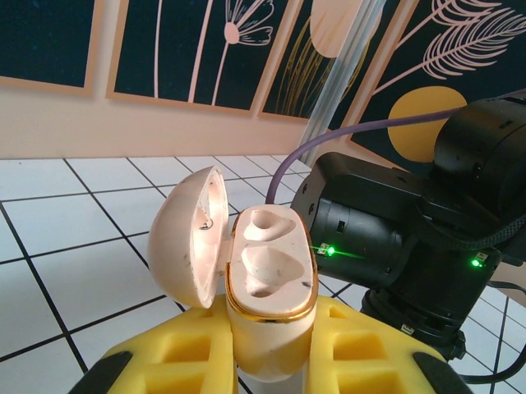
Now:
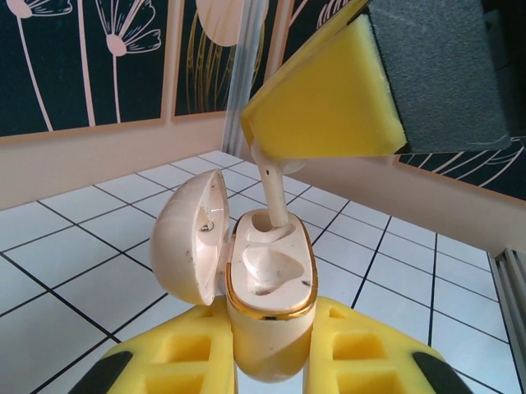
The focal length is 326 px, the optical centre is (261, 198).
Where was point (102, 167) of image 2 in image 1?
[187, 142]
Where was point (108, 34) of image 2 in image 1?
[227, 22]
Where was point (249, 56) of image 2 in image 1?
[346, 71]
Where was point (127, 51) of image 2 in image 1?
[239, 41]
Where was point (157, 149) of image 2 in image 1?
[238, 139]
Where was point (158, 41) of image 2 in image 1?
[268, 38]
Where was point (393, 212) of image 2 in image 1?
hidden
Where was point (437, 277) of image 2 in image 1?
[503, 341]
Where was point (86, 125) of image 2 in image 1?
[185, 100]
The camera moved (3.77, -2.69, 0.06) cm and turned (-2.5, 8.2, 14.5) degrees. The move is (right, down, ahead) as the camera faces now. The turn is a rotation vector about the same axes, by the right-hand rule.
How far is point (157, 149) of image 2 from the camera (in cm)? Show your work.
Same point in image 1: (238, 139)
Lens distortion: small
Corrected for the turn = (238, 139) rotated by (2.5, -8.2, -14.5) degrees = (174, 137)
Shift in x = 174 − 157 = 17 px
Pixels from centre = 174 − 261 = -87 px
Depth = (focal length × move right − pixels from centre × move ahead) ÷ shift = (326 × 3.77 − (-87) × 0.06) ÷ 17 = (1229.02 − (-5.22)) ÷ 17 = 1234.24 ÷ 17 = 72.6 cm
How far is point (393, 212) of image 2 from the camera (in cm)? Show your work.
Same point in image 1: hidden, so can't triangulate
Depth by eye ≈ 80.2 cm
